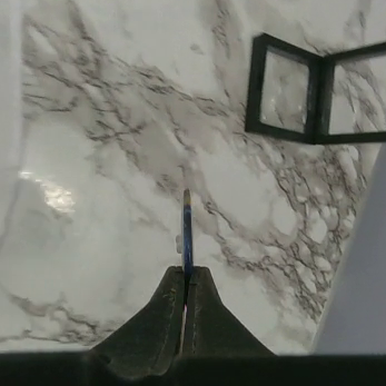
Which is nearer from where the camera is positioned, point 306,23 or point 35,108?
point 35,108

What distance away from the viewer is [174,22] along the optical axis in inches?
10.98

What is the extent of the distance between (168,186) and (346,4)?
0.763 feet

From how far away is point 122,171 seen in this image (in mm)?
262

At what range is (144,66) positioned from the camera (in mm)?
268

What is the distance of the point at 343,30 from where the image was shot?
374 mm

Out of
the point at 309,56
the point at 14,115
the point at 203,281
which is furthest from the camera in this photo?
the point at 309,56

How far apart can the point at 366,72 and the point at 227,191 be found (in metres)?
0.192

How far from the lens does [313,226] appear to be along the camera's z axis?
14.33 inches

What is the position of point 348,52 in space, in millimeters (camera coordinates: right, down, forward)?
(117, -105, 329)

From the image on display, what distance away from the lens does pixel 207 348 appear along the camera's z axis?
3.09 inches

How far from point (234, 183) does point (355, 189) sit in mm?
144

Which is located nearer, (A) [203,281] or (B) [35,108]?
(A) [203,281]

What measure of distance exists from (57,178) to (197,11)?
0.466 feet

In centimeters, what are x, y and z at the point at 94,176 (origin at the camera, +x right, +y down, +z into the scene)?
(-5.6, -0.9, 25.3)

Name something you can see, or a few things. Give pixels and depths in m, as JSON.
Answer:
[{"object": "marble-patterned bench", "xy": [117, 117], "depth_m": 0.260}, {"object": "open black hinged case", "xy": [327, 88], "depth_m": 0.342}]

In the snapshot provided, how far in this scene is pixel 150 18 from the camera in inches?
10.59

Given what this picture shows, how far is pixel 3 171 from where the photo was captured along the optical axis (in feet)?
0.731
